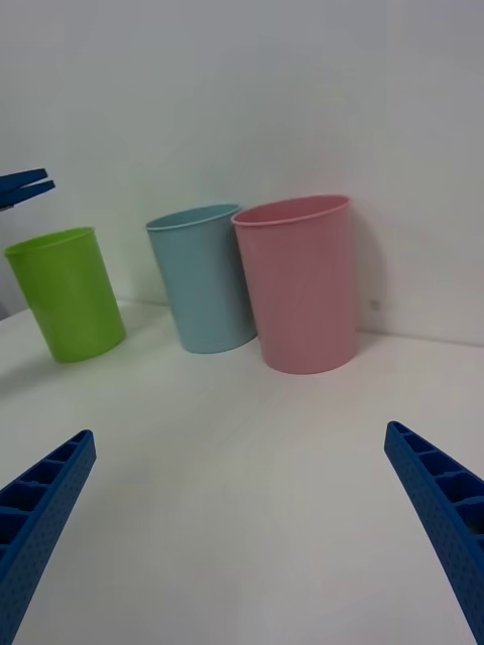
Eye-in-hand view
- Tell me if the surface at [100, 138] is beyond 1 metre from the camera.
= No.
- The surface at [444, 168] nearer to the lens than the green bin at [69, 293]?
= Yes.
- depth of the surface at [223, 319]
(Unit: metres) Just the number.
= 0.63
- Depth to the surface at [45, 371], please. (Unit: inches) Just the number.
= 29
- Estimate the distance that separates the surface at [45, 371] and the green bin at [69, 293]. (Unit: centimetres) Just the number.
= 16
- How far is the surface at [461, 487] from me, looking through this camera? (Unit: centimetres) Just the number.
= 12
